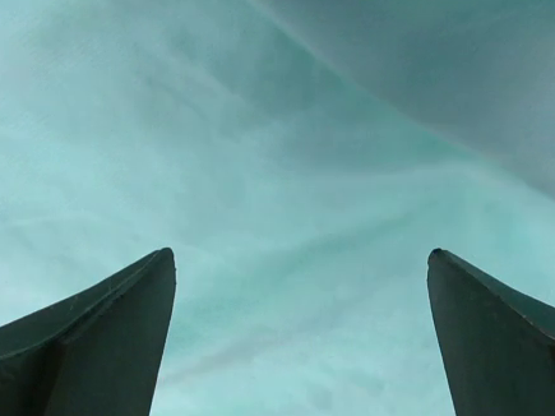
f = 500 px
Estimate how far from the lens the surface at (22, 218) is. In cm, please. A rough figure will do. Tell me briefly. The camera is 22 centimeters from the surface at (22, 218).
From where the camera sits, does the surface at (325, 221) lie nearer than the surface at (26, 68)? Return a boolean. false
Measure how much further back the surface at (329, 4) is relative to the surface at (137, 322). In cm, please. A rough figure will do. Tell me briefly. 3 centimeters farther.
Give me the range from the camera to the surface at (504, 400). In cm, please. A rough figure will do. Tell me briefly. The depth is 9 centimeters.
Depth reading at the surface at (359, 400), in cm? A rough figure will do. Tell me briefly. I'd say 28 centimeters.
